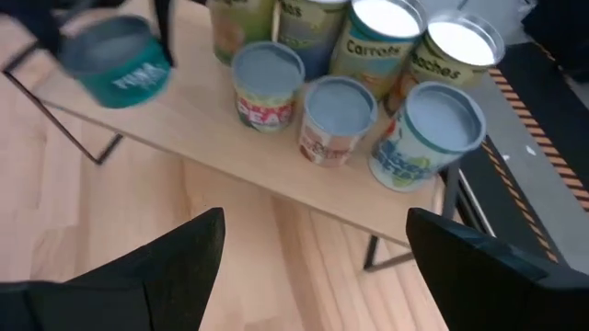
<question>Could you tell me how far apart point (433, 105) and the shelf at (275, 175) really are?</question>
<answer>Somewhere around 0.148 m.</answer>
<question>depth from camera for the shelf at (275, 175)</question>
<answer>It's 0.280 m away.</answer>
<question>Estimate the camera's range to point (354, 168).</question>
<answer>0.293 m.</answer>
